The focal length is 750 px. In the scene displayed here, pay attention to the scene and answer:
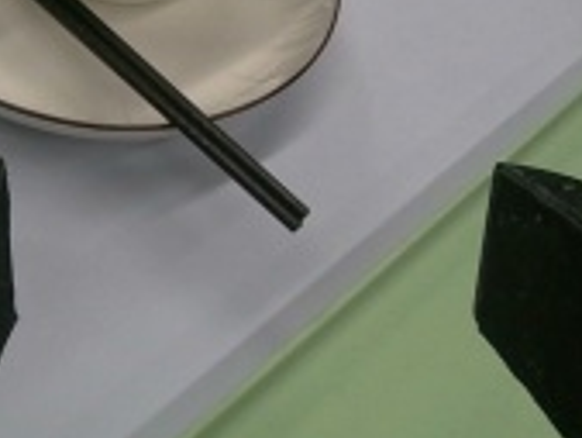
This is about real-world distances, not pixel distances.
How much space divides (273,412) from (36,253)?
0.088 m

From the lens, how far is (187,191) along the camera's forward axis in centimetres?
25.8

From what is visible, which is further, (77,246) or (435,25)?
(435,25)

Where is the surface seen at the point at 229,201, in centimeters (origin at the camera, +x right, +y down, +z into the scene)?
(-2.2, -0.6, 26.2)

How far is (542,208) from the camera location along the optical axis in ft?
0.313

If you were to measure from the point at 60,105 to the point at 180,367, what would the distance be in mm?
96

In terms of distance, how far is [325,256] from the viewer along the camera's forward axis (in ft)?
0.862

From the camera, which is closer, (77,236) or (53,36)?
(77,236)

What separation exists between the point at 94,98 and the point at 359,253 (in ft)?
0.350

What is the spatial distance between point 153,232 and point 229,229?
0.087ft

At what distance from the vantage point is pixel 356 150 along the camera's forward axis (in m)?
0.293

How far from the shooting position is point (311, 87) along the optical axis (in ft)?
0.990

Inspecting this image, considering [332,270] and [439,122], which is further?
[439,122]

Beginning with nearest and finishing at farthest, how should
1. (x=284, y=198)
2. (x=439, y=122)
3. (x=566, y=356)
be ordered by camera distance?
(x=566, y=356) < (x=284, y=198) < (x=439, y=122)

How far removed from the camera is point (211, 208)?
257 millimetres

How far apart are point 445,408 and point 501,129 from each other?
0.130 metres

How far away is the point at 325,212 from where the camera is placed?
0.894 feet

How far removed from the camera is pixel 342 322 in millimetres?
244

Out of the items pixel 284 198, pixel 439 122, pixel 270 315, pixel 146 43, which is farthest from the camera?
pixel 439 122

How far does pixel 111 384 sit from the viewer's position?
0.215 m

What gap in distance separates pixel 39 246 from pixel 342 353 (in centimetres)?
10.1

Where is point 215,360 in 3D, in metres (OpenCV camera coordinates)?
(-0.024, 0.043, 0.230)

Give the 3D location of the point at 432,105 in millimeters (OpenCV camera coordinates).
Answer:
(56, -47, 318)
